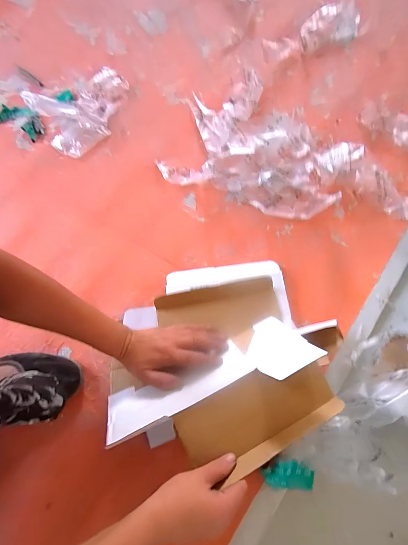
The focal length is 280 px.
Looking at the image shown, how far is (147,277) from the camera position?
556 mm

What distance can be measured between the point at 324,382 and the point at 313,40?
86.5cm

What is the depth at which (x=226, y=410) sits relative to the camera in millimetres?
369

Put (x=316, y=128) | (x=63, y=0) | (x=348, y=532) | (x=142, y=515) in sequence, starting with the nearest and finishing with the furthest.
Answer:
(x=142, y=515)
(x=348, y=532)
(x=316, y=128)
(x=63, y=0)

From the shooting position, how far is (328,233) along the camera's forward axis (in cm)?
56.4

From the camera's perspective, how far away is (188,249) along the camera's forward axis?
576 millimetres

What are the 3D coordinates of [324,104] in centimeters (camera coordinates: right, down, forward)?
(30.9, -41.3, 72.6)

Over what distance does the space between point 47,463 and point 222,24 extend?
1.105 metres

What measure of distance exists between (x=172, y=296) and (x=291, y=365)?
0.232 meters

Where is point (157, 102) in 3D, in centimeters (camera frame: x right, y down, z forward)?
(-10.8, -41.8, 75.9)

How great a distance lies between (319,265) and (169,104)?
1.828 ft

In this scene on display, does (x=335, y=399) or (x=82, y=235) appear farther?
(x=82, y=235)

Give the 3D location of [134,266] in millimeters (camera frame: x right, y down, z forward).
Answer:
(-133, -7, 570)

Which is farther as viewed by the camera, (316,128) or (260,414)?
(316,128)

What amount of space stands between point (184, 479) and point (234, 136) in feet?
2.017

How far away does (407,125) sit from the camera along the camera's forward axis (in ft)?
2.149

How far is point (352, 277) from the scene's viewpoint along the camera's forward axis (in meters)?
0.530

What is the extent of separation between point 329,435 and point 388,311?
0.259m

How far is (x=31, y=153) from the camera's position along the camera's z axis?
2.296 ft

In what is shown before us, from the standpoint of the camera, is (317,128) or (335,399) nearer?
(335,399)

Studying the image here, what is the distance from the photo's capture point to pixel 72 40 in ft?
2.855

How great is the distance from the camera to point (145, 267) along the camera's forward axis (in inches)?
22.32

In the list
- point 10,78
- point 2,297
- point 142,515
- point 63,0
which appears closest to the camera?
point 142,515
